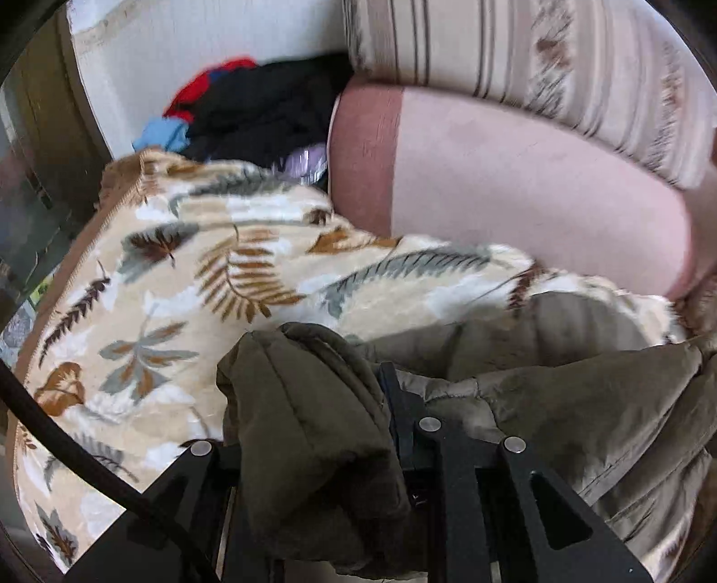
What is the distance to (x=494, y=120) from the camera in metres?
0.28

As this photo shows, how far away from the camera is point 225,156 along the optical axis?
0.39m

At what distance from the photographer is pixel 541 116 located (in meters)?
0.27

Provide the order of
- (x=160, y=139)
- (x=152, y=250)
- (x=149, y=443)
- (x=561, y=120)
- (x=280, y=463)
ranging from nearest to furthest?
(x=280, y=463) < (x=149, y=443) < (x=561, y=120) < (x=152, y=250) < (x=160, y=139)

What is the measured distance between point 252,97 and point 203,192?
199 millimetres

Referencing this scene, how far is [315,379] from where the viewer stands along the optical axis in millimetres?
87

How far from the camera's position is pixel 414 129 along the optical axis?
0.30 m

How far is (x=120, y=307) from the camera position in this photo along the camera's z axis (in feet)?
0.95

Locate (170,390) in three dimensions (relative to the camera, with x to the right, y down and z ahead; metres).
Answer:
(-0.194, 0.100, 0.226)

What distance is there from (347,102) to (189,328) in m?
0.36

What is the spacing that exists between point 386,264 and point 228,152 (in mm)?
326

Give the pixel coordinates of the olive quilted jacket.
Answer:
[561,405]

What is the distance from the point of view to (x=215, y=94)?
0.39m

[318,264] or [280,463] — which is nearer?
[280,463]

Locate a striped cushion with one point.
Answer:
[516, 57]

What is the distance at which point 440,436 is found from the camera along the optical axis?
71 millimetres

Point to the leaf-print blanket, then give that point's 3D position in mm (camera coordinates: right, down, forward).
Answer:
(187, 287), at (-218, -7, 306)

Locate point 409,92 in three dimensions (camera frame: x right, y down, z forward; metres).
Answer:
(0.067, -0.264, 0.296)

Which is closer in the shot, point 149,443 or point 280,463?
point 280,463

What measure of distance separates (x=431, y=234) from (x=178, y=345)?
0.35 meters
